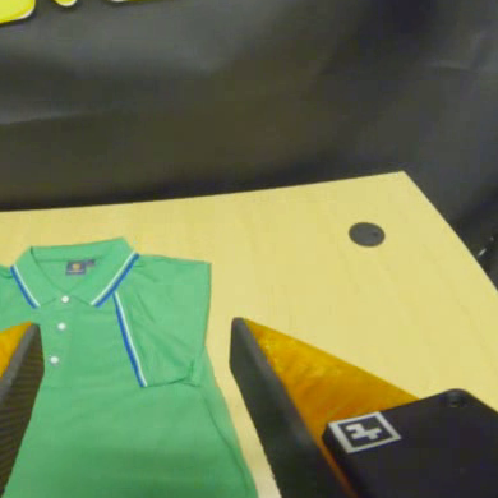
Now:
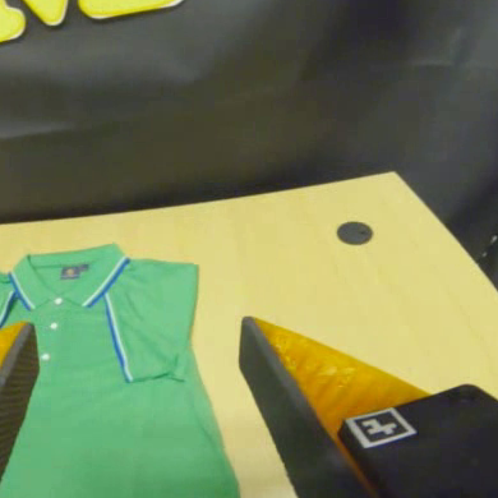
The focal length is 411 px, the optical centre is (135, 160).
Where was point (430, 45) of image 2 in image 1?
[450, 48]
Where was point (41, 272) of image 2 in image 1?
[45, 266]
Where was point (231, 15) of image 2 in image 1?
[256, 6]
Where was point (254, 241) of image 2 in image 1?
[266, 239]
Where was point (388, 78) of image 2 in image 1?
[407, 79]
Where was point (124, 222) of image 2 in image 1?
[131, 215]
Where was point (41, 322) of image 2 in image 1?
[47, 322]
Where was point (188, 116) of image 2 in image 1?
[203, 108]
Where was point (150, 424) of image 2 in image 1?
[166, 430]
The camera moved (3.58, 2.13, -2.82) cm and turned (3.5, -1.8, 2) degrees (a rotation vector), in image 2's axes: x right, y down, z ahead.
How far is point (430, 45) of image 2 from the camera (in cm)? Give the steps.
In image 1: (450, 48)
Lens distortion: too large to triangulate
Depth by eye ≈ 52.5 cm
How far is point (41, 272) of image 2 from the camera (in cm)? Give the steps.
In image 1: (45, 266)
Lens distortion: too large to triangulate
Depth by eye ≈ 59.1 cm
